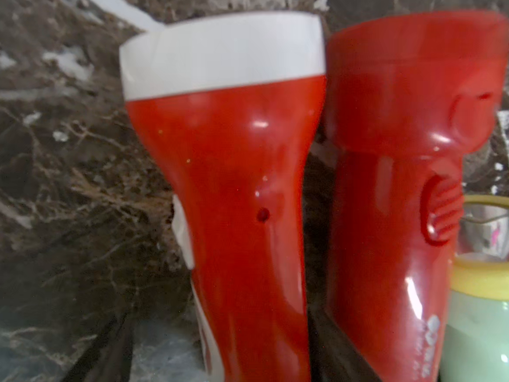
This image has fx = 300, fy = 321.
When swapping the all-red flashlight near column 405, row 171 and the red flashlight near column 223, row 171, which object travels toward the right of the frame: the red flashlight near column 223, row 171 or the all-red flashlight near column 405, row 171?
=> The red flashlight
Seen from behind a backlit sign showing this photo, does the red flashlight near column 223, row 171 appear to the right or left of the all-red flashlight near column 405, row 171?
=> Right
